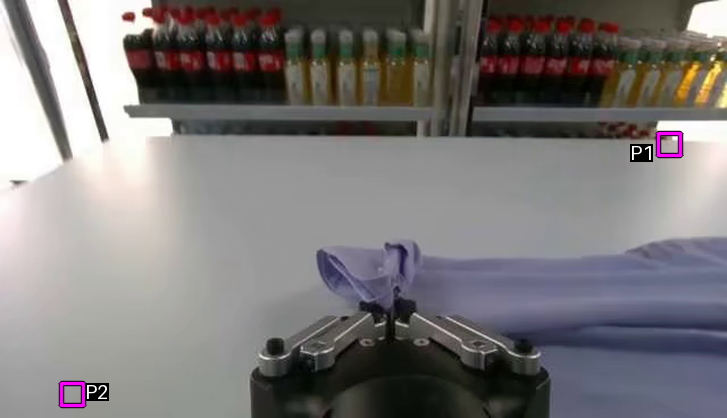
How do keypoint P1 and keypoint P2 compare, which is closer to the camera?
Keypoint P2 is the nearer one.
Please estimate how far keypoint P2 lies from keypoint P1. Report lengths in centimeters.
That's roughly 80.0 cm.
